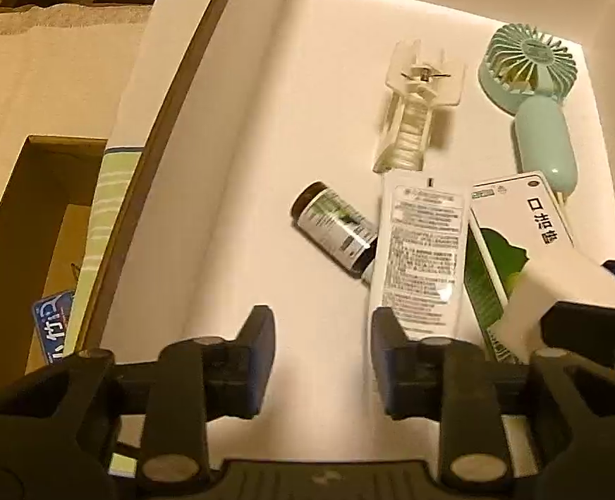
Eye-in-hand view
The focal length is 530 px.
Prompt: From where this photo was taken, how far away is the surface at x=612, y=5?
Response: Its depth is about 30.5cm.

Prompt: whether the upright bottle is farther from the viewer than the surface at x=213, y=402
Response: I don't see the upright bottle anywhere in the frame.

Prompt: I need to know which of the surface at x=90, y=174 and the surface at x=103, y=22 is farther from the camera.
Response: The more distant is the surface at x=103, y=22.

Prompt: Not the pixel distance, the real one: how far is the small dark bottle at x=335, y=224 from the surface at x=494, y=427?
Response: The distance is about 18.2cm.

